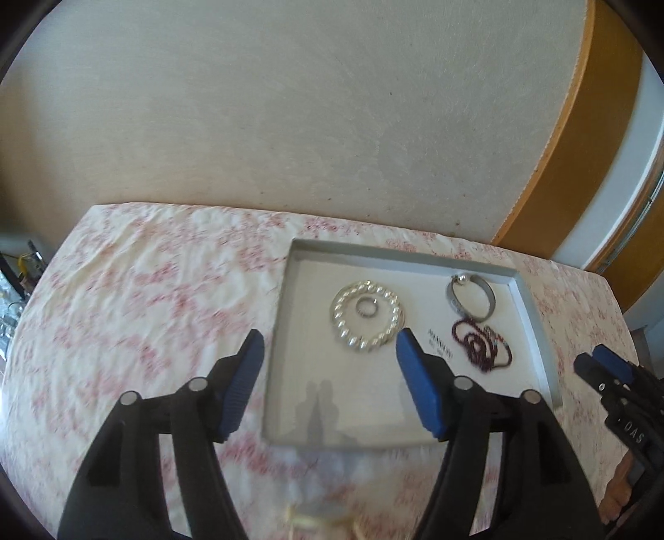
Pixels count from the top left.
(1) How much farther off is the surface at (x=316, y=209) than the surface at (x=359, y=454)?
Solution: 0.186 meters
(2) distance the surface at (x=359, y=454) and the surface at (x=491, y=405)
Solution: 0.138 meters
(3) Which has more distance from the camera: the surface at (x=504, y=119) or the surface at (x=491, y=405)?
Solution: The surface at (x=504, y=119)
(4) Please compare the surface at (x=174, y=250) and the surface at (x=445, y=83) and say which is nearer to the camera.
Solution: The surface at (x=445, y=83)
